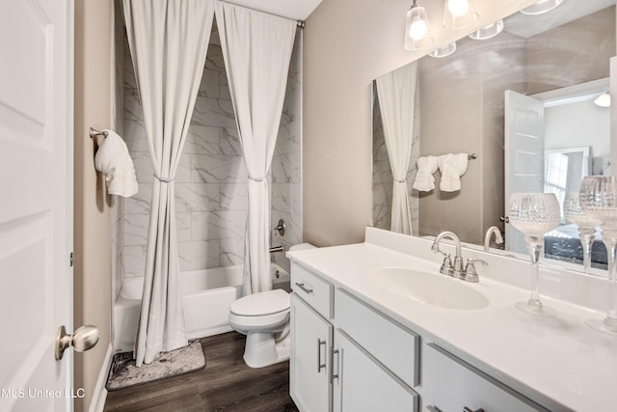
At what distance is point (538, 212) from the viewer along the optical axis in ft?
2.86

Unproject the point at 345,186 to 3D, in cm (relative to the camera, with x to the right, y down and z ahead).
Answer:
(27, -14, 211)

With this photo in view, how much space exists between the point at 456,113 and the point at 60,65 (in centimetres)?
141

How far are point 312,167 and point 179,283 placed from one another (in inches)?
54.5

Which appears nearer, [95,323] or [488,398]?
[488,398]

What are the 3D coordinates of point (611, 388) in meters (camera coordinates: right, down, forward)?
(0.54, 0.33, 0.52)

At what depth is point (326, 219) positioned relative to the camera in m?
2.33

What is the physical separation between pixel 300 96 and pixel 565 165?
2156 millimetres

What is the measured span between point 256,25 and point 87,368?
251 cm

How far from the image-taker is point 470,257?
1.23 metres

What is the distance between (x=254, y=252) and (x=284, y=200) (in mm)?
847

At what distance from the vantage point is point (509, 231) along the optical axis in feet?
3.70

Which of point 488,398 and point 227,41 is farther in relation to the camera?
point 227,41

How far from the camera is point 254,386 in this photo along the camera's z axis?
1765 millimetres

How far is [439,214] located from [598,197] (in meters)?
0.68

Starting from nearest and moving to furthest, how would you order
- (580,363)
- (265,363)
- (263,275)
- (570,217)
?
(580,363) → (570,217) → (265,363) → (263,275)

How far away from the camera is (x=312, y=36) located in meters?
2.49

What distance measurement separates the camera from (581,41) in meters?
0.92

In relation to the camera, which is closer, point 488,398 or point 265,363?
point 488,398

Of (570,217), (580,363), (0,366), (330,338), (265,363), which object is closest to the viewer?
(0,366)

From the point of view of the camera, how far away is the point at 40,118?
1.79 ft

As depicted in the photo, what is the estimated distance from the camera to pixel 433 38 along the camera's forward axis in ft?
4.64

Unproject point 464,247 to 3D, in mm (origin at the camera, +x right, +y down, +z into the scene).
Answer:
(677, 180, 1270)
